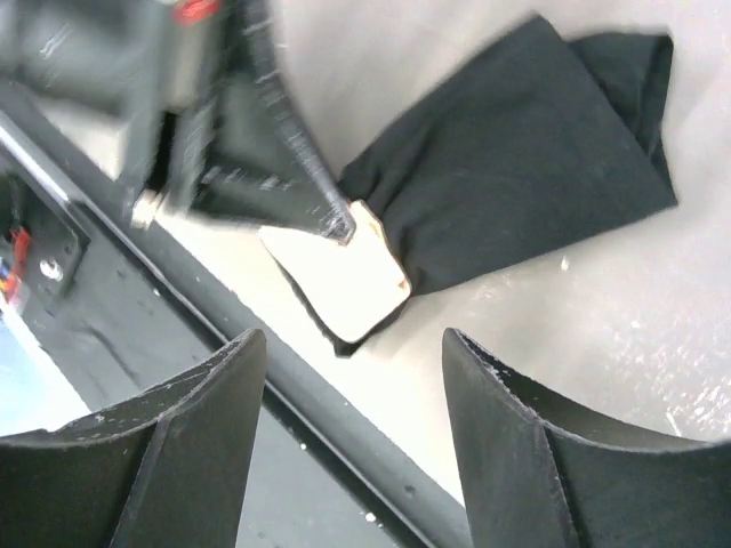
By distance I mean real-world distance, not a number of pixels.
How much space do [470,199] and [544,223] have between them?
0.035 m

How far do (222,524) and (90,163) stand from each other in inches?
13.71

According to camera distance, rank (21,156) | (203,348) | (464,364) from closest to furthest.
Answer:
(464,364) → (203,348) → (21,156)

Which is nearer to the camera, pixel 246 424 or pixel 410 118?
pixel 246 424

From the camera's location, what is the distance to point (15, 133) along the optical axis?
40.4 centimetres

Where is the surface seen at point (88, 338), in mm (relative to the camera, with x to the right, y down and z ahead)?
(-215, 47, 345)

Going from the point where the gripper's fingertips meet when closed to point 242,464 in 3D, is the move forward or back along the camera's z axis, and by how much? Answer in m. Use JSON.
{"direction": "back", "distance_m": 0.032}

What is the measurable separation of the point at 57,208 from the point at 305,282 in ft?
0.866

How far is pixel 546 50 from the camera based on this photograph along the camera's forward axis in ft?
0.656

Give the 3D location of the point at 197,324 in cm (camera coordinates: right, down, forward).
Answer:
(-11.6, 3.2, 30.7)

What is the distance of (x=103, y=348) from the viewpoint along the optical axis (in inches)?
13.27

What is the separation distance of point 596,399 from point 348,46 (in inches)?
8.64

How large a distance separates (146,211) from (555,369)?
0.608 ft

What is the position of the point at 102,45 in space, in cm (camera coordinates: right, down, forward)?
(-8.9, -7.8, 14.9)

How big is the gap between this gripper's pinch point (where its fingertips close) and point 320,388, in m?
0.121

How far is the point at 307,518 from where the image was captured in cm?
25.5

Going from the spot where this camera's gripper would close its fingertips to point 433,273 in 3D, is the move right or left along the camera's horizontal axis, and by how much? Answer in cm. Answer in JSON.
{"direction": "right", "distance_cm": 3.7}

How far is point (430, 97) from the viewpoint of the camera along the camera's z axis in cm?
22.4

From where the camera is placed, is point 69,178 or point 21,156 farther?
point 21,156

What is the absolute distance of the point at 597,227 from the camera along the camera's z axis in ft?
0.631

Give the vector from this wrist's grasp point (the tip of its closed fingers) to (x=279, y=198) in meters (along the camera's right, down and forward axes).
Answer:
(-0.035, -0.056, 0.054)

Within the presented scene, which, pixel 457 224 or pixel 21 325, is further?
pixel 21 325

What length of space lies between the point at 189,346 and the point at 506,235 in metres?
0.217

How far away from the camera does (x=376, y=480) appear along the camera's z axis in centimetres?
24.7

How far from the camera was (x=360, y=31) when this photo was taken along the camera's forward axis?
0.245 m

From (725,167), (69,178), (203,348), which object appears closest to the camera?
(725,167)

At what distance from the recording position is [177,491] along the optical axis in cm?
7.6
